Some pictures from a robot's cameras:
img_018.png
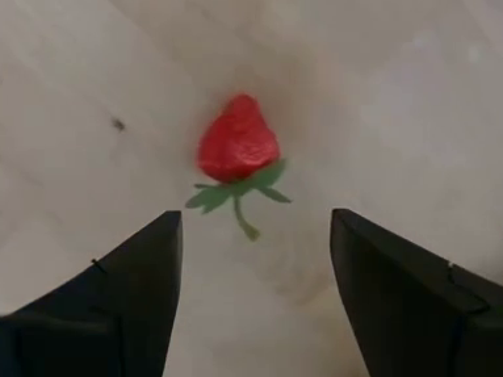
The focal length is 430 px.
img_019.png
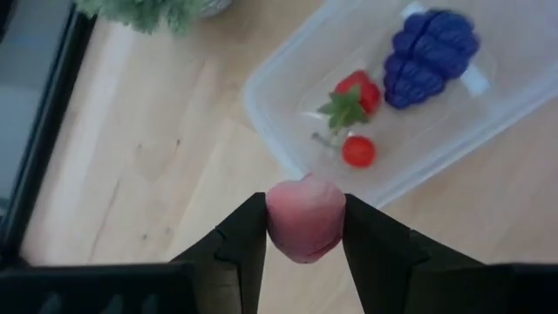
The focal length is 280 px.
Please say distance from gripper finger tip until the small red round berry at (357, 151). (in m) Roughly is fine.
0.11 metres
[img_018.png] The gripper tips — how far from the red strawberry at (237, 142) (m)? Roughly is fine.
0.06 metres
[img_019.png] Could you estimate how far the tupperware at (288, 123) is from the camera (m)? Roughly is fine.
0.25 metres
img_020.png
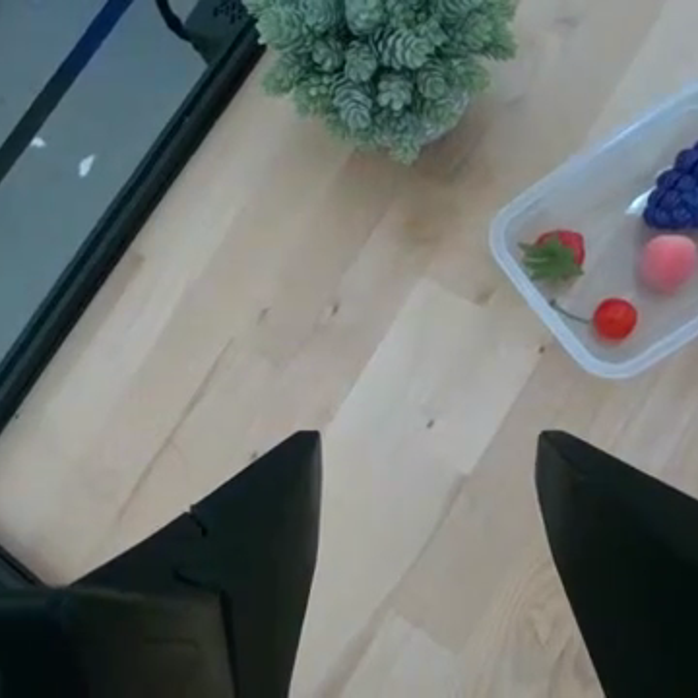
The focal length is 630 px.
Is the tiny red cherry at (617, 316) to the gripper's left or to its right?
right
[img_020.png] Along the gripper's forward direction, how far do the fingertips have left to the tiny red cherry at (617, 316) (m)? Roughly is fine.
0.26 metres
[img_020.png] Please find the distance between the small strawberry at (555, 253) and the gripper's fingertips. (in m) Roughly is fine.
0.30 metres
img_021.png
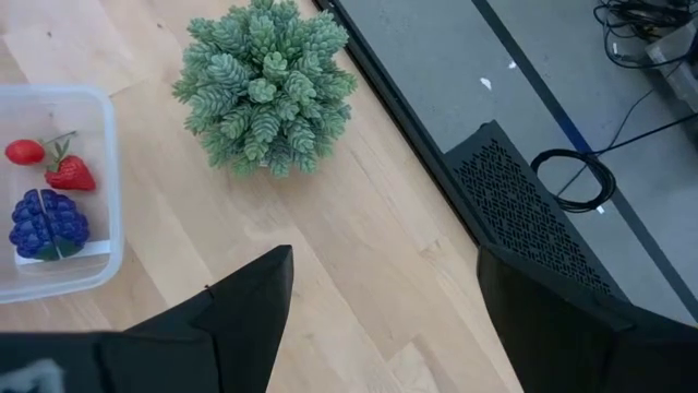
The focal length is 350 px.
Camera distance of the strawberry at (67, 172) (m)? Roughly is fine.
0.31 metres
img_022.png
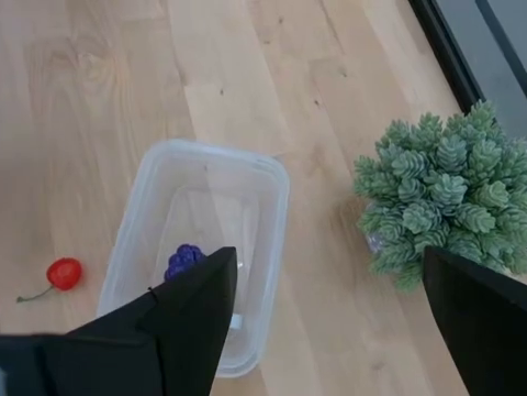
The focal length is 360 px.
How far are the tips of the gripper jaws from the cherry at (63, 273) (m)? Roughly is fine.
0.26 metres
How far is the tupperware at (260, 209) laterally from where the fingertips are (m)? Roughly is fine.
0.04 metres left
